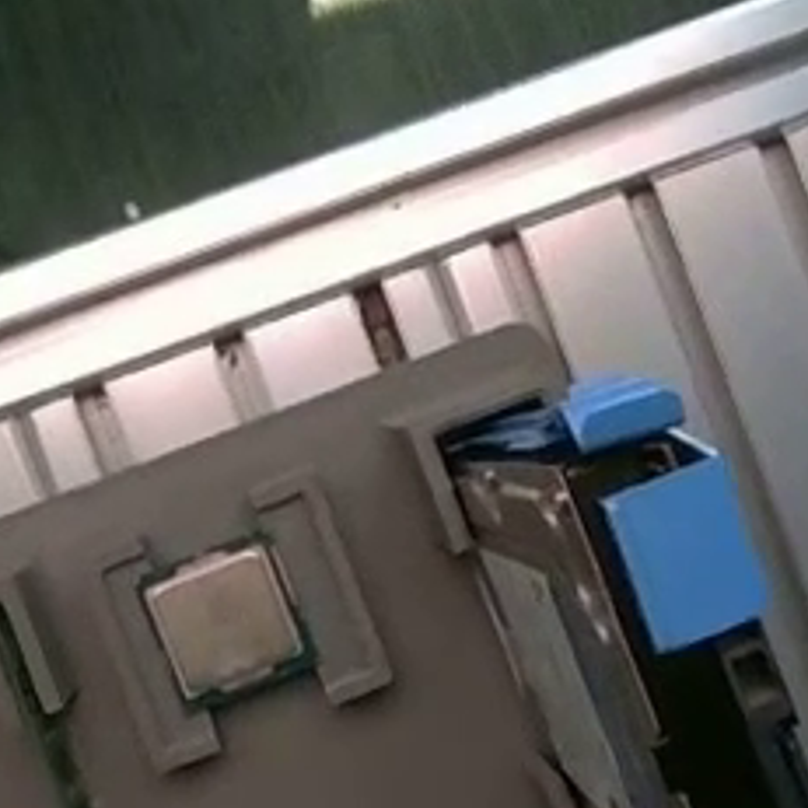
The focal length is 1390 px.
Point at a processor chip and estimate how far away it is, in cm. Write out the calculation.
Position in the image: (225, 624)
Edge pixels: (200, 561), (251, 687)
Span in pixels = sqrt((251 - 200)^2 + (687 - 561)^2) = 136 px
Real span: about 3.5 cm
Distance from the camera = focal length * real span / span in pixels = 1390 * 3.5 / 136 = 35.8 cm
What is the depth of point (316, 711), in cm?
36.3
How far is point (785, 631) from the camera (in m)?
0.379
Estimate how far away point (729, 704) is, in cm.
22.1
